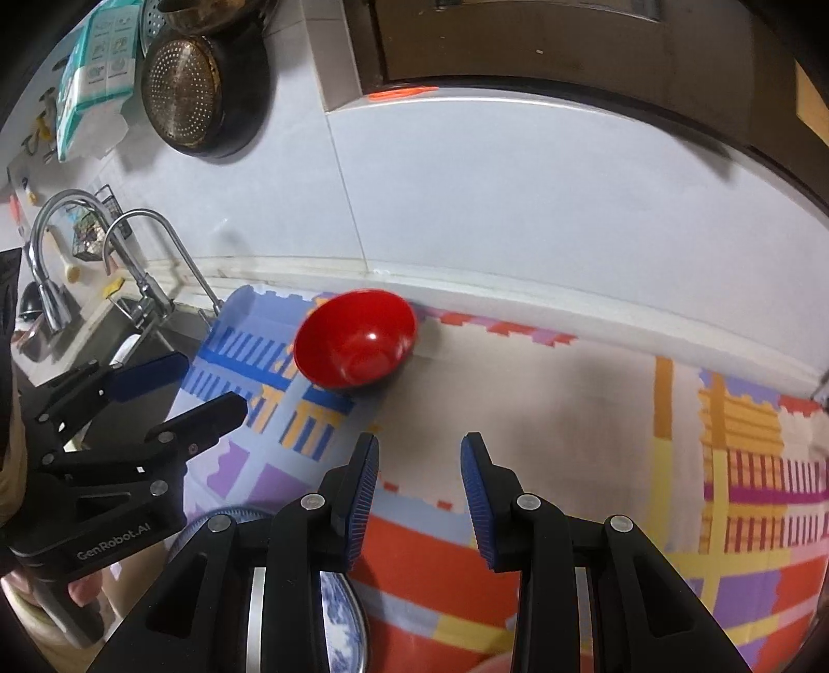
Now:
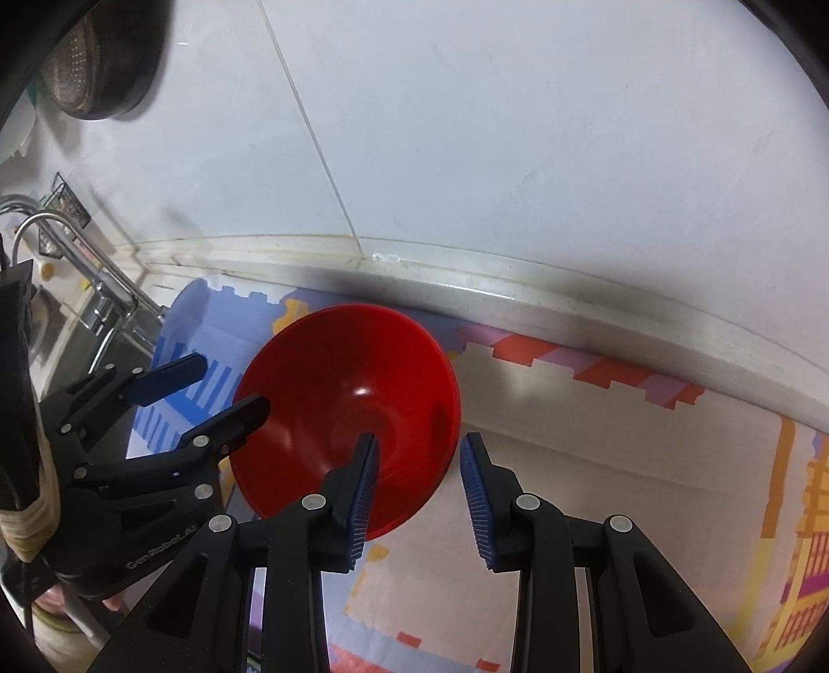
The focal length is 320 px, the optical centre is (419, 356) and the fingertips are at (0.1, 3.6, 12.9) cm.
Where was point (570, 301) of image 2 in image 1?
[505, 292]
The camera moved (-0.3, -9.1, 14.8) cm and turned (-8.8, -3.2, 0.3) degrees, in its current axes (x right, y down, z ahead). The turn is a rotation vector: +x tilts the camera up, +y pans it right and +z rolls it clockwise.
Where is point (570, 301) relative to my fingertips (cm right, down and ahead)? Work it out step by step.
In image 1: (505, 292)
Lens distortion: too large to triangulate
Depth: about 17.1 cm
Right of the camera: about 8.9 cm
Down from the camera: about -3.2 cm
From the fingertips = (right, down, depth) - fingertips = (8.9, -3.2, 17.1) - (0.1, 3.6, 12.9) = (8.8, -6.8, 4.2) cm
Would the fingertips close on that exact spot? no
